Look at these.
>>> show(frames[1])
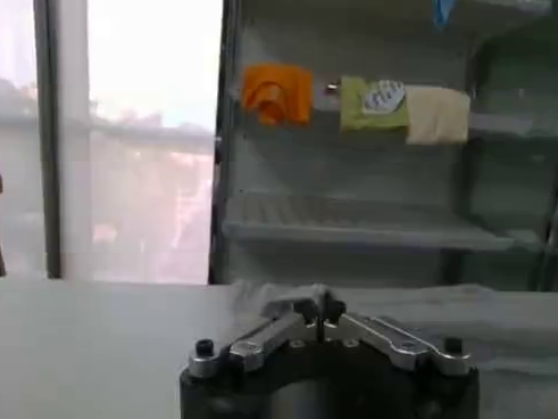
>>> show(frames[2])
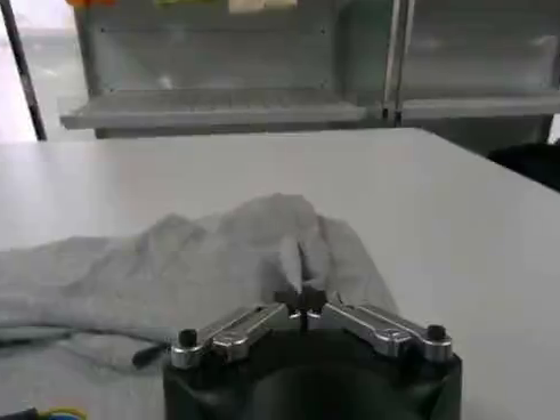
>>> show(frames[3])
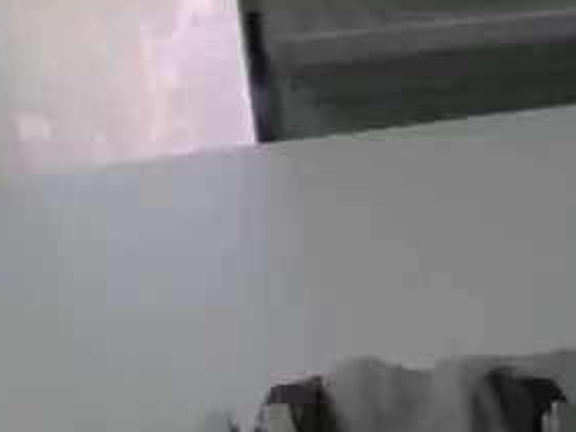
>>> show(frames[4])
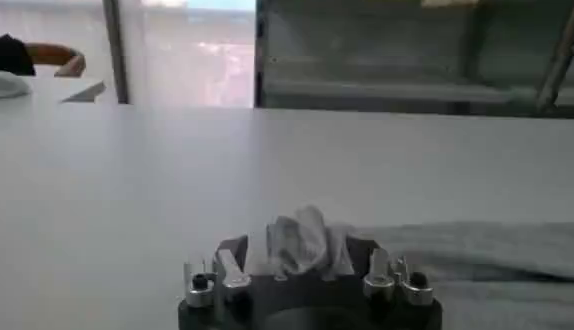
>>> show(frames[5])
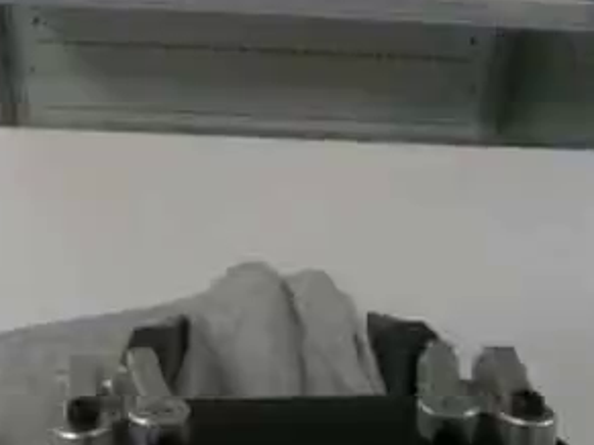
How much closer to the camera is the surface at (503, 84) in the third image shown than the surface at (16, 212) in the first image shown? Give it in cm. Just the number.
22
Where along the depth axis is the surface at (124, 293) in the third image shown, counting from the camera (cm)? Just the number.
28
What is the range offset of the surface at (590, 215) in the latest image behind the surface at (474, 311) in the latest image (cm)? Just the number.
6
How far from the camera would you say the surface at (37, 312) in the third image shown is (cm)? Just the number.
28
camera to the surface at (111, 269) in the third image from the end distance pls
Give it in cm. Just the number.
30
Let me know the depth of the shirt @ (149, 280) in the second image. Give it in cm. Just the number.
25
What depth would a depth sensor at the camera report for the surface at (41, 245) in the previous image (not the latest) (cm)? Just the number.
24
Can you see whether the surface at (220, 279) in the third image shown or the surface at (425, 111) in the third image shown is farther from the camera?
surface at (425, 111) in the third image shown
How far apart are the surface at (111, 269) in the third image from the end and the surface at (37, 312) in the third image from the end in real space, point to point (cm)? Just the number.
3
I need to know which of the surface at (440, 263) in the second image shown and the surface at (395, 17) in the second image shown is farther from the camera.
surface at (395, 17) in the second image shown
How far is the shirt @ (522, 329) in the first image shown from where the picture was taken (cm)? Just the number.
45
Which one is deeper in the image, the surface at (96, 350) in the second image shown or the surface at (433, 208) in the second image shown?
surface at (433, 208) in the second image shown
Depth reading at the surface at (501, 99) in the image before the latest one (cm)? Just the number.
120
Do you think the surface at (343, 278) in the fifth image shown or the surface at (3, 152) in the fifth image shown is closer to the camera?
surface at (343, 278) in the fifth image shown
